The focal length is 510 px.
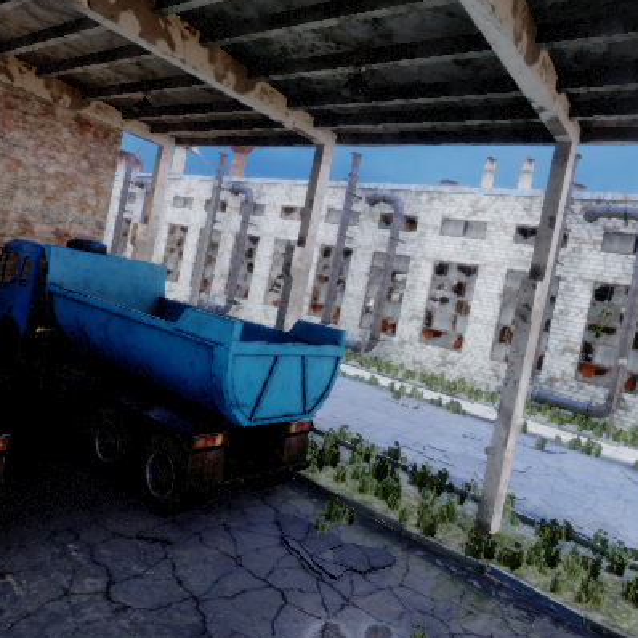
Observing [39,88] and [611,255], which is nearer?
[39,88]

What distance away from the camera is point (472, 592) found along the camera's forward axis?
764cm

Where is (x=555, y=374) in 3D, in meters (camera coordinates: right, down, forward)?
(12.29, 2.83, 26.01)

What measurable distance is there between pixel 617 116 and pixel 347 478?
8.75 meters

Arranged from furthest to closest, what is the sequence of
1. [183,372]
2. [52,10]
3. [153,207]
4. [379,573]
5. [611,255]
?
[611,255] > [153,207] > [52,10] > [183,372] > [379,573]

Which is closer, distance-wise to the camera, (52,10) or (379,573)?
(379,573)

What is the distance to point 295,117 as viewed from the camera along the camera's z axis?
39.4 ft

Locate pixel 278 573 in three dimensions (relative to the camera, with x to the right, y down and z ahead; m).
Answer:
(-0.54, 3.50, 7.29)

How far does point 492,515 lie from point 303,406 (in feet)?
13.6

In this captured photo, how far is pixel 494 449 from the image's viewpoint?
31.5ft

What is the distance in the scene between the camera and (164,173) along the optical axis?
57.5 feet

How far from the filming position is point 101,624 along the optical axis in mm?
5758

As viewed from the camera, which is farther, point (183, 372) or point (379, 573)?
point (183, 372)

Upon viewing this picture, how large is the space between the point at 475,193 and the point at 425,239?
4044 millimetres

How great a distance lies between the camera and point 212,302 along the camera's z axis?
141 ft

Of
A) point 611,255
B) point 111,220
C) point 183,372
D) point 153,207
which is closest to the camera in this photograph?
point 183,372

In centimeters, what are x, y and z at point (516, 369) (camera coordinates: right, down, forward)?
(372, 93, 944)

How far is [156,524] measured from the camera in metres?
8.01

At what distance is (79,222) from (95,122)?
314 centimetres

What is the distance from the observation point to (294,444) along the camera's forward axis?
31.7 feet

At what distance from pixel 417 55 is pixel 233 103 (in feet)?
20.0

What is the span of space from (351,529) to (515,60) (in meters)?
7.82

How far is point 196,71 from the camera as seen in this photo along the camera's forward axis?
9.85 m
